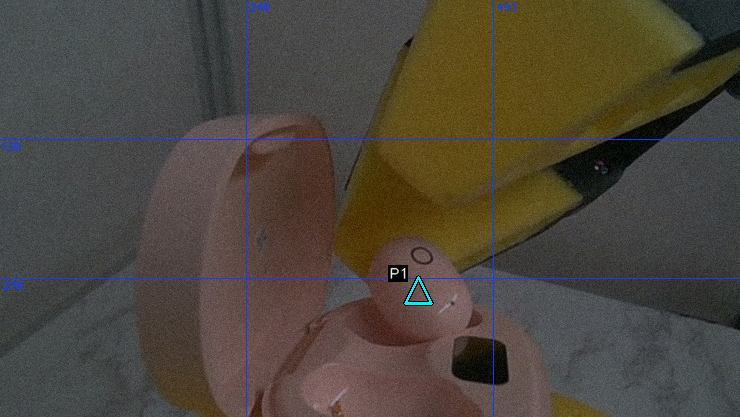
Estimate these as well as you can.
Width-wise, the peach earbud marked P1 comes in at 1.5 centimetres.
